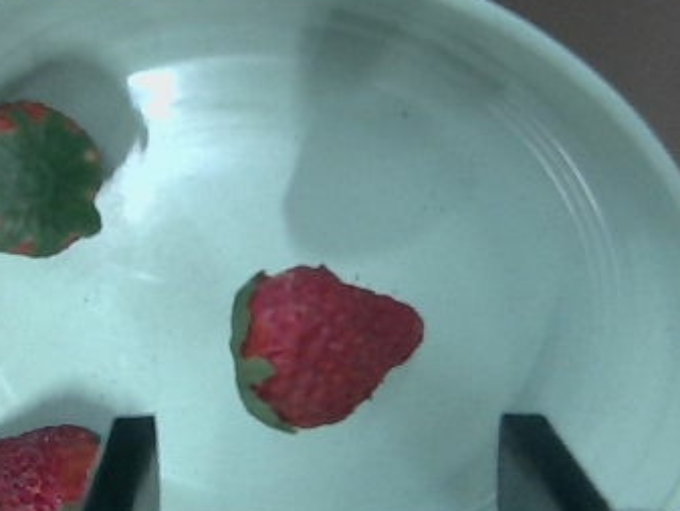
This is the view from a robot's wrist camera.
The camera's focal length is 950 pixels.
The 3D distance between the surface at (251, 463) and the surface at (624, 128) comes to 5.2 inches.
Taking depth into account, the surface at (545, 194) and the surface at (656, 467) are 2.8 inches apart.
The surface at (656, 467) is at a depth of 8.6 inches.
From the viewpoint of this photo, the surface at (545, 194) is 7.6 inches away.
In this image, the depth of the surface at (281, 13) is roughly 6.7 inches.
Relative to the camera, the surface at (624, 128) sits at a depth of 6.7 inches.
The range from the camera to the surface at (114, 457) is 5.2 inches.
